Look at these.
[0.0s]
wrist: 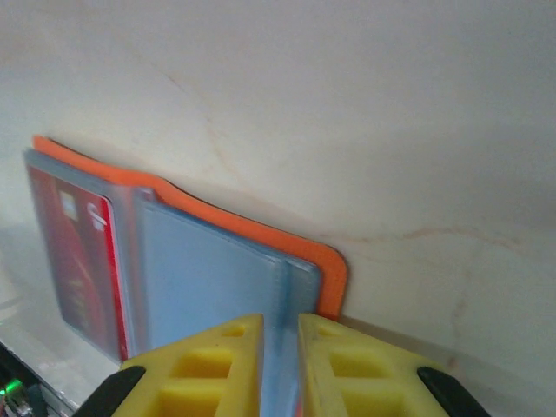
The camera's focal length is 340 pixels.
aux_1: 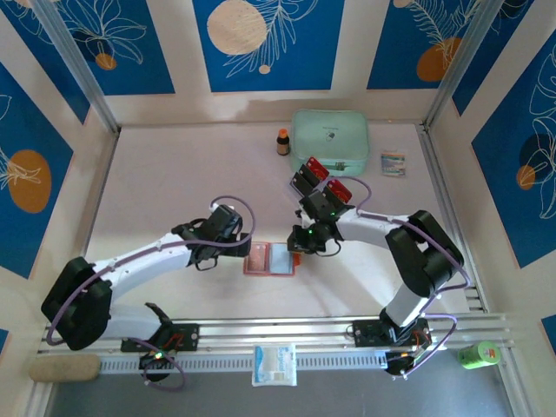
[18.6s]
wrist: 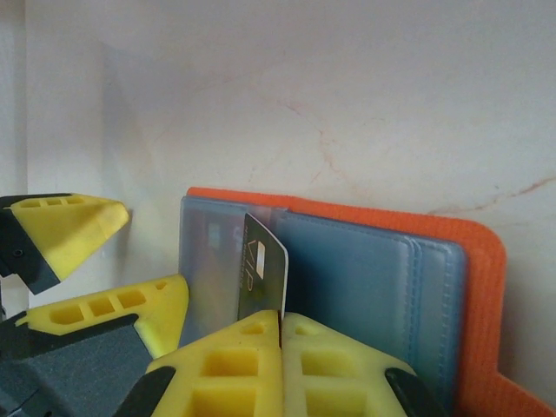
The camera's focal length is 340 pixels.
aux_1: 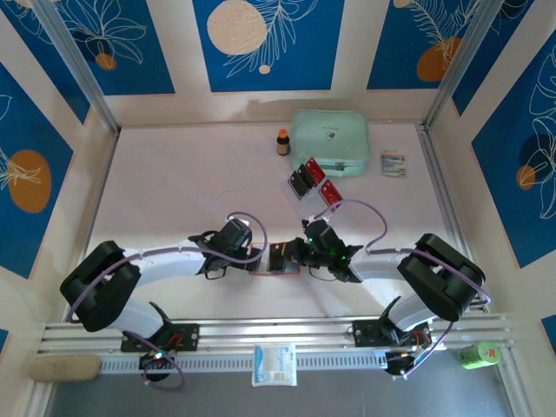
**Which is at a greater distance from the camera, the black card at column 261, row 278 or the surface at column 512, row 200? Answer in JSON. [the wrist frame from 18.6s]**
{"value": "black card at column 261, row 278"}

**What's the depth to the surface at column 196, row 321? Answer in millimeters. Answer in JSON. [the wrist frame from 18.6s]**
{"value_mm": 164}

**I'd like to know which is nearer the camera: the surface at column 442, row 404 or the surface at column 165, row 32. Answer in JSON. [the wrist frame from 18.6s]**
{"value": "surface at column 442, row 404"}

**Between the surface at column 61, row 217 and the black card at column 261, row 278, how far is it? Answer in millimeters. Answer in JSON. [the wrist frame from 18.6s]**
{"value_mm": 162}

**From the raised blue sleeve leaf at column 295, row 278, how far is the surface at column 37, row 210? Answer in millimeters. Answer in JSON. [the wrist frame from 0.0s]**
{"value_mm": 142}

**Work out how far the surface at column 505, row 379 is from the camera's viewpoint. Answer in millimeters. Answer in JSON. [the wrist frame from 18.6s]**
{"value_mm": 71}

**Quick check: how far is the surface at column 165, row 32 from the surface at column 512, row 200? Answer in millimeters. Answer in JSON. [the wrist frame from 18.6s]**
{"value_mm": 196}

